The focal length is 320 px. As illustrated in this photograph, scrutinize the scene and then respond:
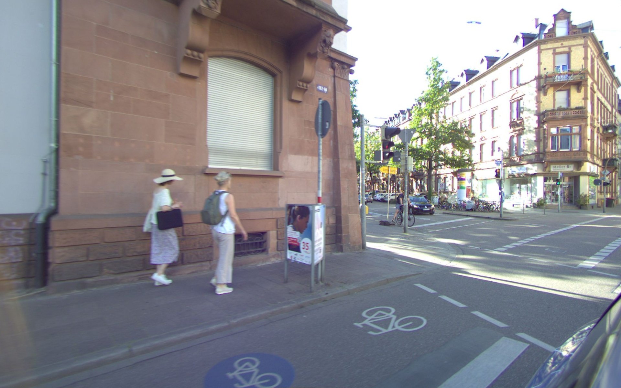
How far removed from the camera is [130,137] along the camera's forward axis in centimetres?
515

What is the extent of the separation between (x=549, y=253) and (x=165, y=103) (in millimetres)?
9527

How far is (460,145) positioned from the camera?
130ft

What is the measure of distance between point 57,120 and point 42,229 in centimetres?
154

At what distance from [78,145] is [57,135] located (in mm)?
311

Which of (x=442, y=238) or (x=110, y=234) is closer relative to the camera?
(x=110, y=234)

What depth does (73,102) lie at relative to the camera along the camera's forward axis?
15.3 ft

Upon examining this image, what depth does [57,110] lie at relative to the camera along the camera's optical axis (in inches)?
185

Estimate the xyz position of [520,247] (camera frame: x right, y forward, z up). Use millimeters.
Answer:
(6027, 9030, -1553)

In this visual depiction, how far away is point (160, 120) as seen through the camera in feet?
17.9

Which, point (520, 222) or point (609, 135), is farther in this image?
point (609, 135)

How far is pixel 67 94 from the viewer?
4619 mm

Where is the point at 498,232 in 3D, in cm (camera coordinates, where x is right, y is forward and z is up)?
(735, 1228, -158)

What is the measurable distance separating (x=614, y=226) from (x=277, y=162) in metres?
16.0

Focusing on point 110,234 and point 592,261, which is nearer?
point 110,234

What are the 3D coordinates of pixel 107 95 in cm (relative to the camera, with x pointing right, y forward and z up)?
(-306, 495, 140)

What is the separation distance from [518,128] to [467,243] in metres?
32.1

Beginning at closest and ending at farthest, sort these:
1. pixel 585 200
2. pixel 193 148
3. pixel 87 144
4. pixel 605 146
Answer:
1. pixel 87 144
2. pixel 193 148
3. pixel 585 200
4. pixel 605 146

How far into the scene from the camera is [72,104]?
184 inches

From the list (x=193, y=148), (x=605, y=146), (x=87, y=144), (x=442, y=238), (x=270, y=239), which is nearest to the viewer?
(x=87, y=144)

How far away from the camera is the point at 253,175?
6.61 metres

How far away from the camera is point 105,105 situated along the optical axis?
4918mm

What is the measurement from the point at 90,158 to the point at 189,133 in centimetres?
157
